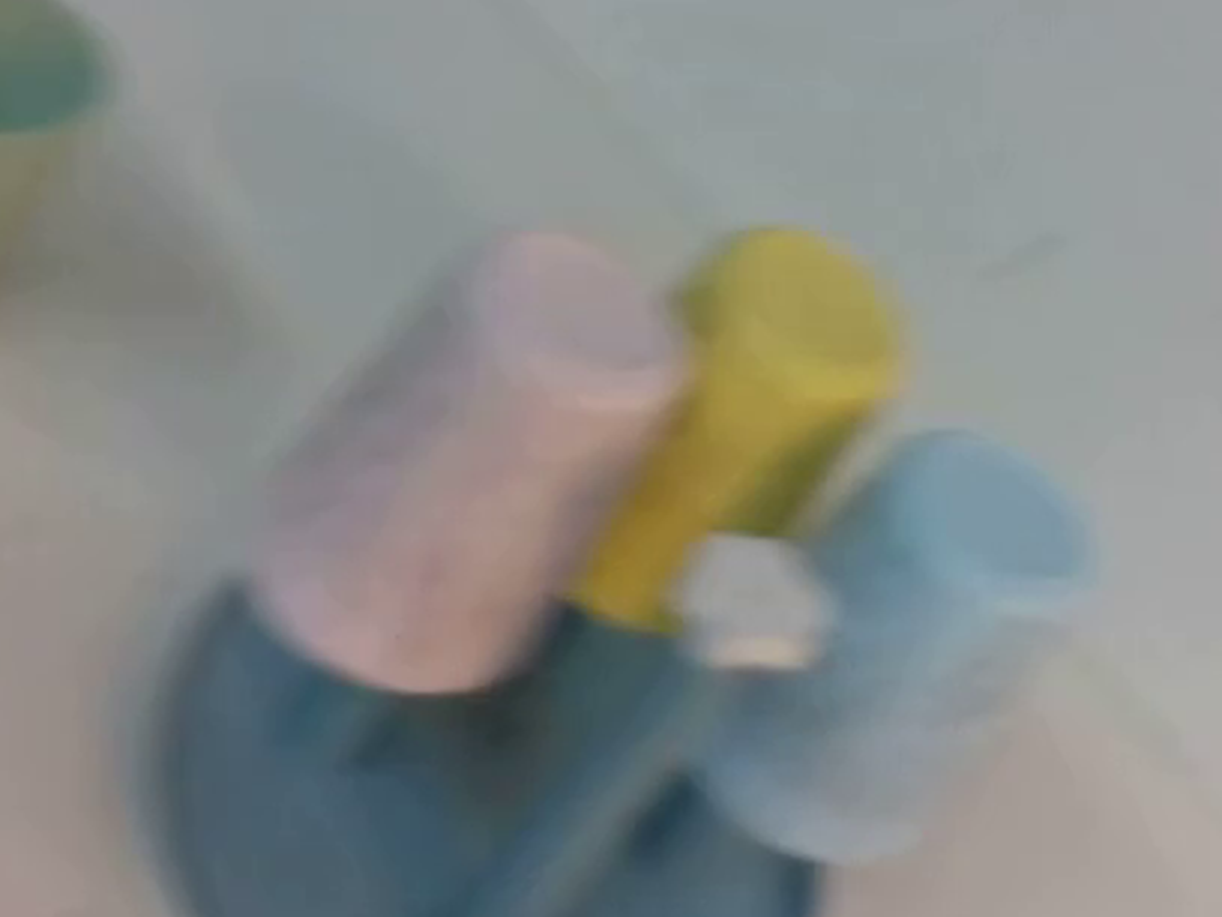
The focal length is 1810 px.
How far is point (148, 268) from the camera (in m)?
0.558
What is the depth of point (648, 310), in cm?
39.8
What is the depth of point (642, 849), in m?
0.478
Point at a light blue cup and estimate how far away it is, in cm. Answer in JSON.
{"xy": [953, 561], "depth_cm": 40.8}
